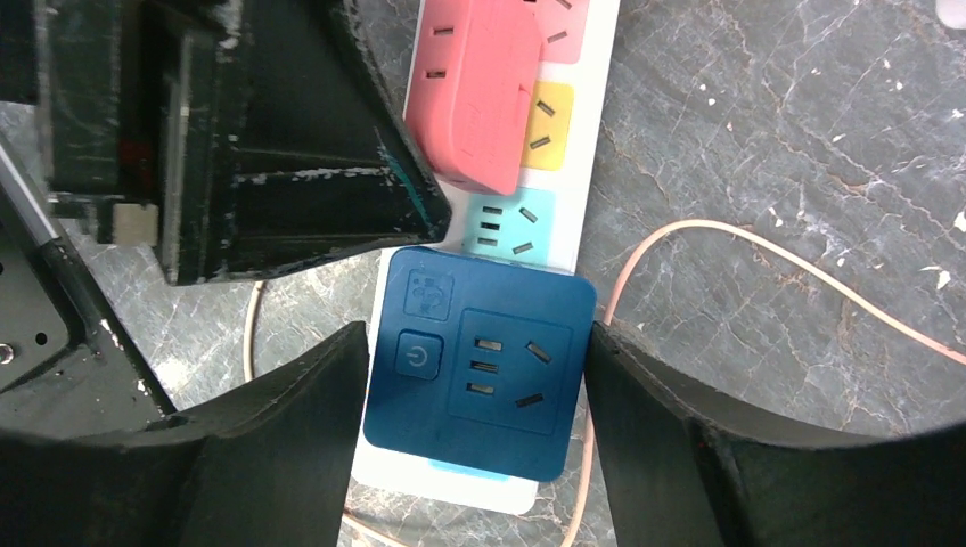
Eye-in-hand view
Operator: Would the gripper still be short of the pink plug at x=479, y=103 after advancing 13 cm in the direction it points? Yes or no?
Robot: No
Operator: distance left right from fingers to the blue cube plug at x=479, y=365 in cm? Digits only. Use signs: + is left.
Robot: -0.1
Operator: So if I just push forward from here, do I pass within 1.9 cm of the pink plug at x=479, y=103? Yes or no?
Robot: No
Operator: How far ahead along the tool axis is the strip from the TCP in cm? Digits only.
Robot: 8.3
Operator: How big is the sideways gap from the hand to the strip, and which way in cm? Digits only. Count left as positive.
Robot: -4.3
